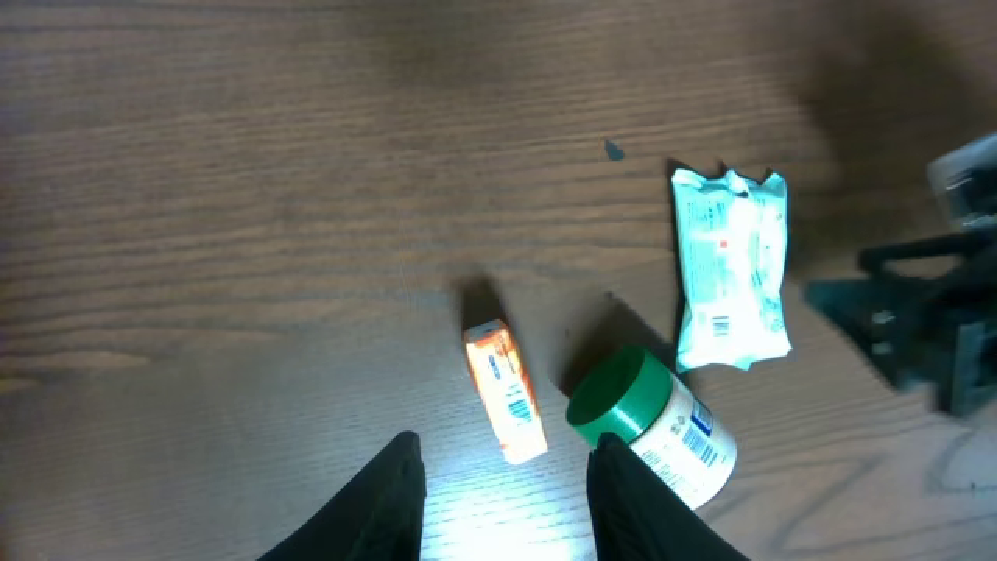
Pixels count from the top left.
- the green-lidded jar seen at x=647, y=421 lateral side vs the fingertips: right
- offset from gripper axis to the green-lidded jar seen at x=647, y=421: right: 8.0 centimeters, then down: 12.0 centimeters
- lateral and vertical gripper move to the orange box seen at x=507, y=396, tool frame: right: 0.3 centimeters, then down: 10.8 centimeters
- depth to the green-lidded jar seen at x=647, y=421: 27.8 centimeters
